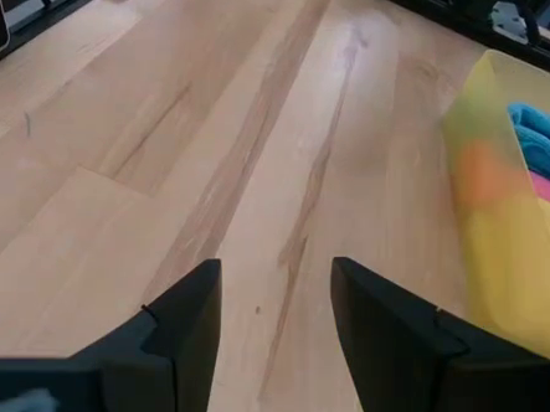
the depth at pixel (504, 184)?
approx. 11in
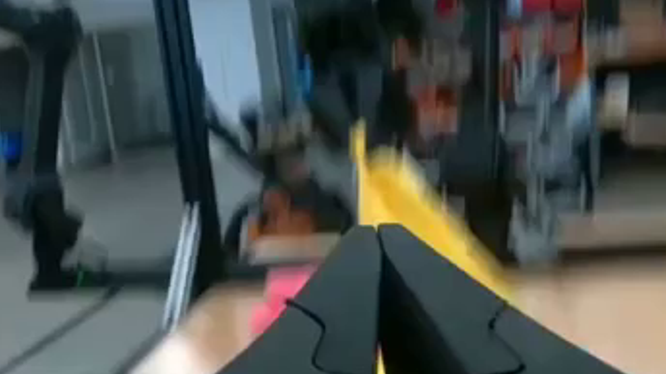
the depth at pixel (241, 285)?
approx. 32in
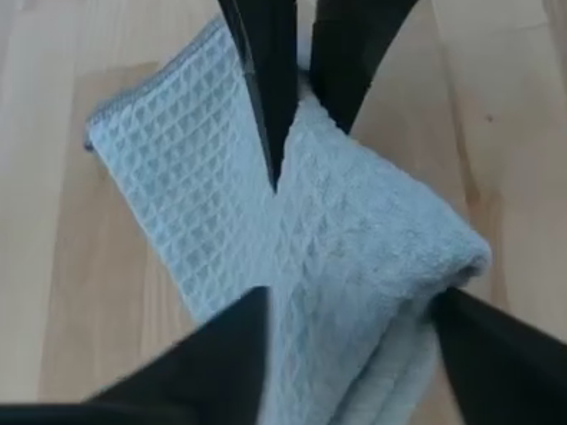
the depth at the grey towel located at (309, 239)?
approx. 5in
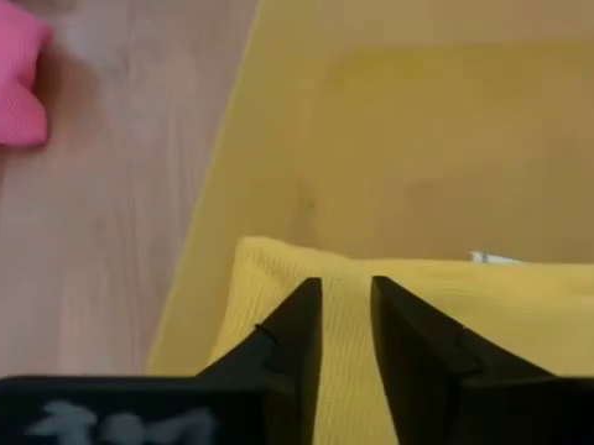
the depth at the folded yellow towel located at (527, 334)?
approx. 5in
